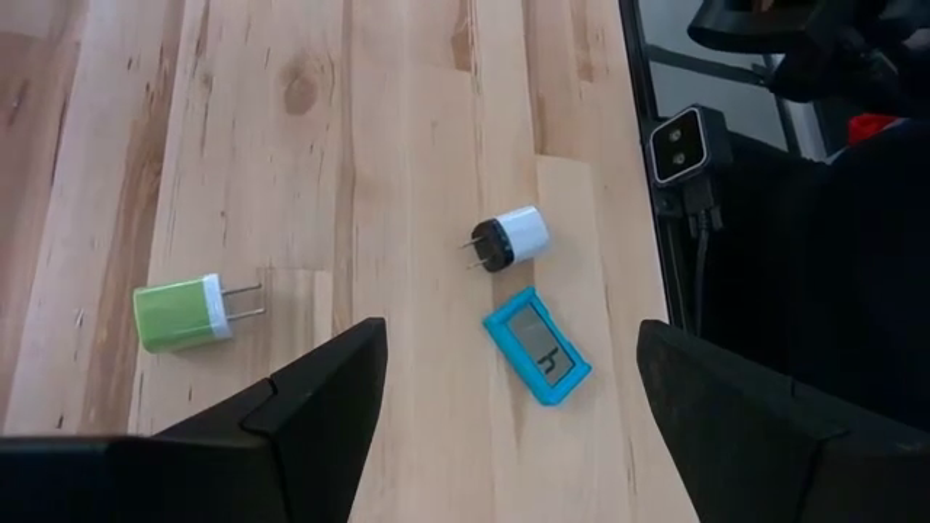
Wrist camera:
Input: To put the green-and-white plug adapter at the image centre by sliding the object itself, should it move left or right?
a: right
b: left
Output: a
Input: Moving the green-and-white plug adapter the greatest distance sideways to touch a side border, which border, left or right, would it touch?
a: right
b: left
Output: a
